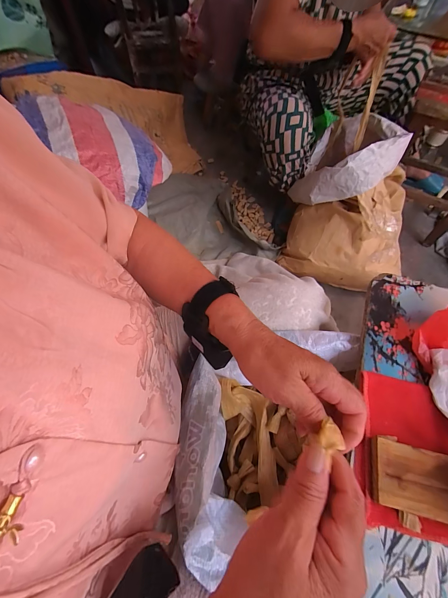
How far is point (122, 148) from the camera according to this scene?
25.16 inches

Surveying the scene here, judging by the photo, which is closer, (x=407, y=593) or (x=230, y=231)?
(x=407, y=593)

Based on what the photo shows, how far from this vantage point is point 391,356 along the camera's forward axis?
35.1 centimetres

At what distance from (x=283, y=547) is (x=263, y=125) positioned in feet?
2.866

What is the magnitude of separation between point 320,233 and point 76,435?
0.852 meters

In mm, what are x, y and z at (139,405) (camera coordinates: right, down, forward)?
(-68, 86, 215)

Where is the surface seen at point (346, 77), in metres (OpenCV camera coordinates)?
(0.402, -0.724, 0.872)

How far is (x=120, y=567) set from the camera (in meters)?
0.214

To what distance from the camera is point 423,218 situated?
3.934 feet

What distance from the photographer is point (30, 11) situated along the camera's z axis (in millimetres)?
995

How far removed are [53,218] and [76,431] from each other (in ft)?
0.450

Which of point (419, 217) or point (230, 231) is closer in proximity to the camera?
point (230, 231)

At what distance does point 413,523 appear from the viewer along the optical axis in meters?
0.261

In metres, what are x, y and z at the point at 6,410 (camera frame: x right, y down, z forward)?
(-0.114, 0.059, 0.140)

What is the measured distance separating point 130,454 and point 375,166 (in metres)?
0.859

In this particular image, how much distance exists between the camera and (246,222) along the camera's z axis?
1.122 metres

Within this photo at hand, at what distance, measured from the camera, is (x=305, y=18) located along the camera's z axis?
62.2 centimetres

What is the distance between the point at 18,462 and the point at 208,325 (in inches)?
6.49

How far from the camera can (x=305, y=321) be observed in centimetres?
40.0

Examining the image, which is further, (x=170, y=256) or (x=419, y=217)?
(x=419, y=217)

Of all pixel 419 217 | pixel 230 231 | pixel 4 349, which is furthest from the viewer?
pixel 419 217

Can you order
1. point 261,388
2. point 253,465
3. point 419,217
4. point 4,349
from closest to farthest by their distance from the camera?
1. point 4,349
2. point 261,388
3. point 253,465
4. point 419,217

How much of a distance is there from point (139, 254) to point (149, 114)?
1.214 metres
